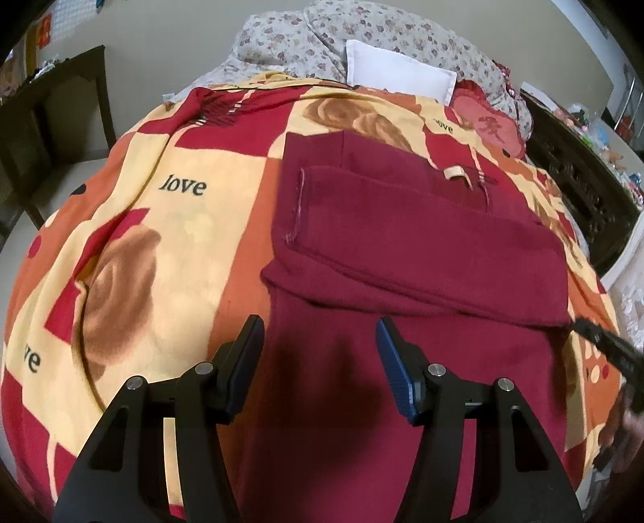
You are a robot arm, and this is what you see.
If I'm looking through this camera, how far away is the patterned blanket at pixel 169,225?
Around 7.2 in.
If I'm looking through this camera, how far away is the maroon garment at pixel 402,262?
Around 7.6 in.
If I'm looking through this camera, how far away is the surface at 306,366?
Around 6.1 in.
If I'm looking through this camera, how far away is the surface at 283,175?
Around 8.2 in.
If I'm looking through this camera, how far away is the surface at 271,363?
Around 6.0 in.
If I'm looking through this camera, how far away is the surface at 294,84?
Around 15.9 in.
